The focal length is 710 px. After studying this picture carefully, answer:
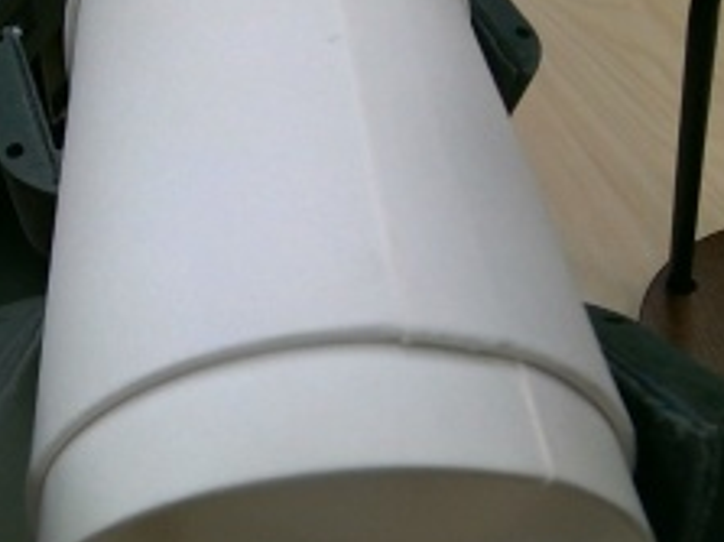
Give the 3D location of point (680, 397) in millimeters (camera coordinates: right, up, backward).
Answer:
(31, -13, -77)

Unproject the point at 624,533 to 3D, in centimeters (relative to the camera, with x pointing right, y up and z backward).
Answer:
(2.3, -2.4, -6.8)

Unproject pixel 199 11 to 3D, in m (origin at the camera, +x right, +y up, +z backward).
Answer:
(-0.018, 0.029, -0.079)

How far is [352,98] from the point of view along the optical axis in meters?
0.072

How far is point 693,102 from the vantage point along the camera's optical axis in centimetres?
20.6

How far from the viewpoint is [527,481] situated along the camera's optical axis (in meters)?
0.057

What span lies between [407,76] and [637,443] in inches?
1.80

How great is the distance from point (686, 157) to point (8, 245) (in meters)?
0.377

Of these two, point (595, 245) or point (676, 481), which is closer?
point (676, 481)

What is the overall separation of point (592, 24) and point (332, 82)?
1.209ft

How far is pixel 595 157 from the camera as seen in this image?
0.328m

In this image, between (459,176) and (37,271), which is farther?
(37,271)

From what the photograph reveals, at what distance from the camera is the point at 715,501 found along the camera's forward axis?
0.072 m

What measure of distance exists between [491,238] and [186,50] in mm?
38

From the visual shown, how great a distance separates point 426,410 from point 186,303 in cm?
2.1

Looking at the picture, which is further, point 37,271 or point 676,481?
point 37,271

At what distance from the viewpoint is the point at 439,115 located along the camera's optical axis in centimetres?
7.6

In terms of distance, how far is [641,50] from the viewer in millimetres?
376

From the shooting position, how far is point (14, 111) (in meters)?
0.107

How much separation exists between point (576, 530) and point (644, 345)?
29mm

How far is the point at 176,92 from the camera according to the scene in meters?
0.073

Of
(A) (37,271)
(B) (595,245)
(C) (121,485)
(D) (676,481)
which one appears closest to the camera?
(C) (121,485)

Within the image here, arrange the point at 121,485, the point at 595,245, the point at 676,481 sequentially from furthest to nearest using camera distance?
the point at 595,245 → the point at 676,481 → the point at 121,485
